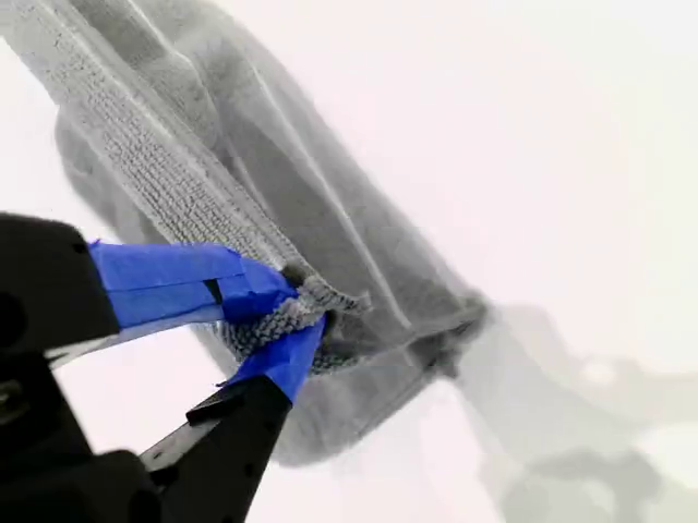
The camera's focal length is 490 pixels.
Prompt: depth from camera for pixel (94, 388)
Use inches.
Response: That's 15.6 inches.

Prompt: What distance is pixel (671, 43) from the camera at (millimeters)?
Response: Around 152 millimeters.

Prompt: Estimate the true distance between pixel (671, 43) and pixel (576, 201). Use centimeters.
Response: About 5.6 centimeters, straight-line.

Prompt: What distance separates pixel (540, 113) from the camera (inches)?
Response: Pixel (540, 113) sits about 7.0 inches away.

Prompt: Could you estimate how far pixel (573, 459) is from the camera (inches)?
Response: Maybe 7.7 inches.

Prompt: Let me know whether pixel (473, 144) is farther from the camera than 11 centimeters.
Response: yes

